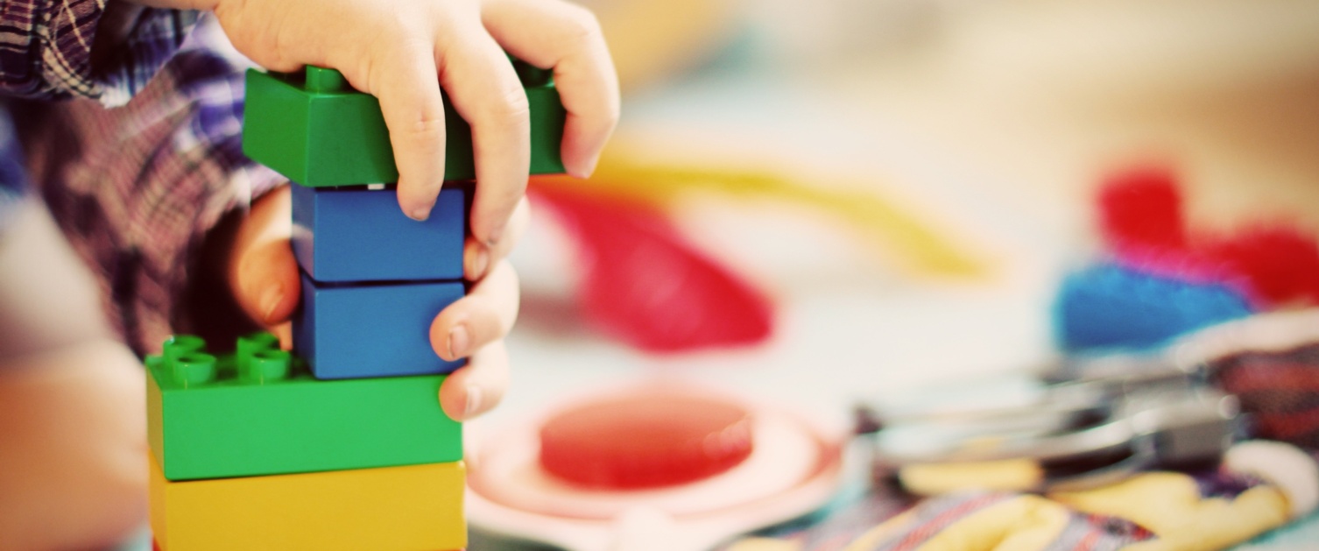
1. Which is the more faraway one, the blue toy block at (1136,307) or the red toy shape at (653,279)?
The red toy shape.
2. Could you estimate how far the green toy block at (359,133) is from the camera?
34.9 centimeters.
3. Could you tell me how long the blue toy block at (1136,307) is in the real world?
5.9 centimeters.
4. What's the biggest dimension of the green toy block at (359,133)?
6.3 centimeters.
